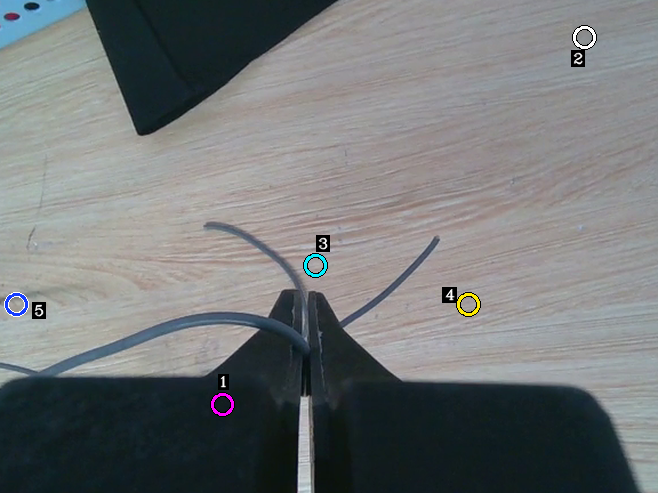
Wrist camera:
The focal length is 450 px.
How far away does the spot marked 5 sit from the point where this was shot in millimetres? 282mm
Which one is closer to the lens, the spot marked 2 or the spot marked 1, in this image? the spot marked 1
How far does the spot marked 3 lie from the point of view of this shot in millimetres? 250mm
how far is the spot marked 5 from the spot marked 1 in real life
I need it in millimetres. 310mm
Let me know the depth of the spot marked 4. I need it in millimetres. 235mm
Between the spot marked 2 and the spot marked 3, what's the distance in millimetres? 184mm
